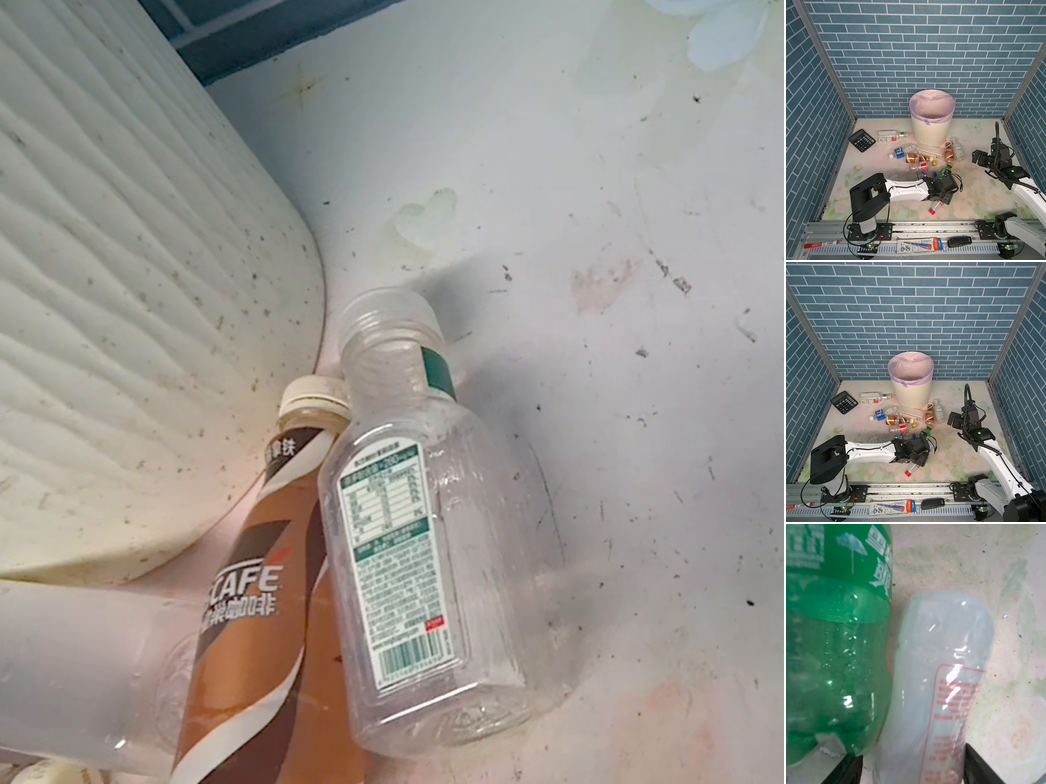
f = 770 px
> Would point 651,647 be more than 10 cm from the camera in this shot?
Yes
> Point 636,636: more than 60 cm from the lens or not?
No
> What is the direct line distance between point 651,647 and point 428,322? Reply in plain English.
The real-world distance between point 651,647 and point 428,322 is approximately 14.6 cm.
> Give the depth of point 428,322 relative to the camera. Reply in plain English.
The depth at point 428,322 is 31.8 cm.
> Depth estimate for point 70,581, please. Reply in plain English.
From the lens, point 70,581 is about 37.2 cm away.
